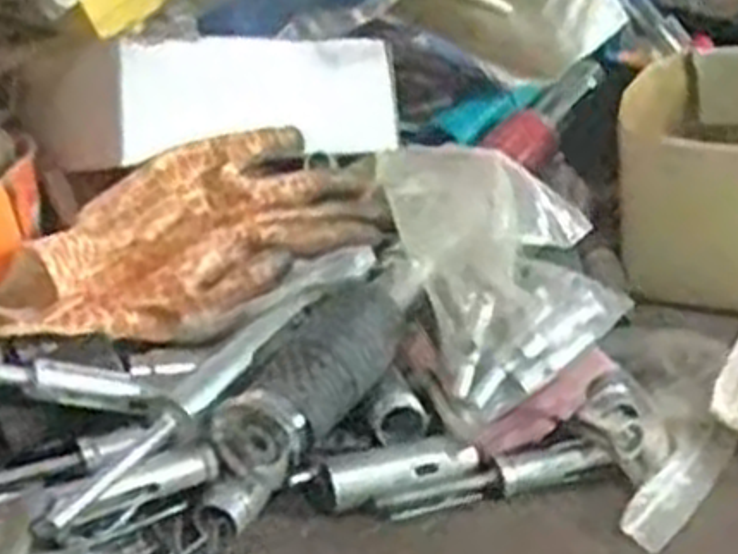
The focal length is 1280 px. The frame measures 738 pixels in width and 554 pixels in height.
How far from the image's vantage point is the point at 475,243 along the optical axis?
2.051ft

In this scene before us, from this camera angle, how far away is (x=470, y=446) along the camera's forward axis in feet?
1.882

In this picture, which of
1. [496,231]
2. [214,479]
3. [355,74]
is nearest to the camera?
[214,479]

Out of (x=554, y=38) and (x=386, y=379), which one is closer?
(x=386, y=379)

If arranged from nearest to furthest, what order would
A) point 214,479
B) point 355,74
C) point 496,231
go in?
1. point 214,479
2. point 496,231
3. point 355,74

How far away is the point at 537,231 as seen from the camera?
25.03 inches

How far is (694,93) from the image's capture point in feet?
2.639

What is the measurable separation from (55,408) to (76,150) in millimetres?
152

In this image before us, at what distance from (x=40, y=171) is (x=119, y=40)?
77 mm

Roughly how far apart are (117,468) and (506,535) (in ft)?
0.553

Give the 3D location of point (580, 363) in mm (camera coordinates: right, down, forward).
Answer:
(98, 40, 591)

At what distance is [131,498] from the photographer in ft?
1.713

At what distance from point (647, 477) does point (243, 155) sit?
250 millimetres

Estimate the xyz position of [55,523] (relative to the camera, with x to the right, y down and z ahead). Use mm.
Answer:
(-120, 95, 485)

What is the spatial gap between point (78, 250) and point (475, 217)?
0.631 feet

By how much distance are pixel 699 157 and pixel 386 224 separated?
0.182 metres

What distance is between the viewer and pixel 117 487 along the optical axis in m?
0.517

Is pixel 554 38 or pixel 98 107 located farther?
pixel 554 38

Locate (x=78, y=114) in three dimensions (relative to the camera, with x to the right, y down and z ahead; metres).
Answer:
(-0.143, -0.079, 0.629)

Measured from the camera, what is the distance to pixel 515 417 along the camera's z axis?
57.8 cm

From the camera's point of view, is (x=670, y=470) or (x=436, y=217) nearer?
(x=670, y=470)

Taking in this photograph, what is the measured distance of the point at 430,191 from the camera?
633mm

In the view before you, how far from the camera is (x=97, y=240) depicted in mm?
582
